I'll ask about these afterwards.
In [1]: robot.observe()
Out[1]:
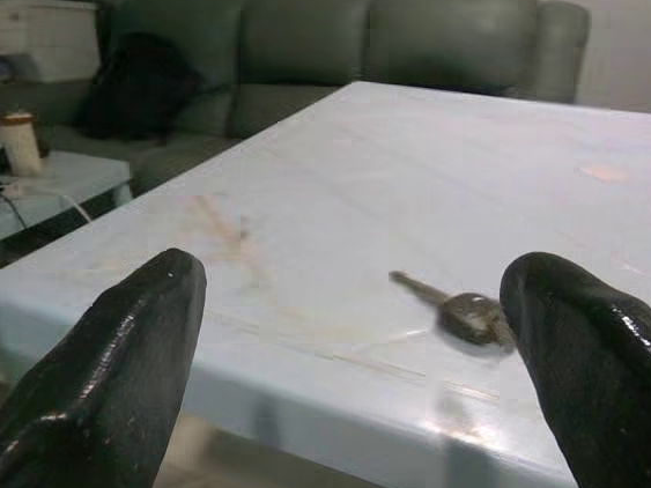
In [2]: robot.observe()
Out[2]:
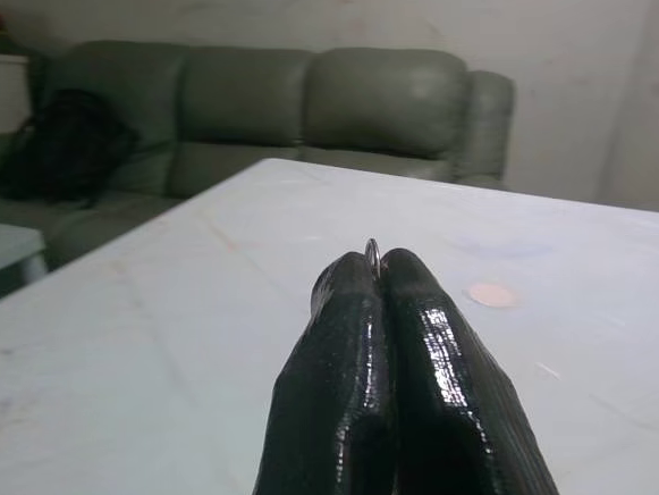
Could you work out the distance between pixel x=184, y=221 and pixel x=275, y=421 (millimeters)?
498
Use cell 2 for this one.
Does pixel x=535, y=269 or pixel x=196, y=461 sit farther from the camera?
pixel x=535, y=269
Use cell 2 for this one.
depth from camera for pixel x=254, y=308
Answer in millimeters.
364
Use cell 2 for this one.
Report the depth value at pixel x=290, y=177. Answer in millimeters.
832
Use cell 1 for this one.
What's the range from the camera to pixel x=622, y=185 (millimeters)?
459
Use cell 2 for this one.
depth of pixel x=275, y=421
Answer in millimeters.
61
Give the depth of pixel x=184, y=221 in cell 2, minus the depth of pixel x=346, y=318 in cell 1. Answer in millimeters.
282
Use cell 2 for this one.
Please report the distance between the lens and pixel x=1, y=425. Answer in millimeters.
241
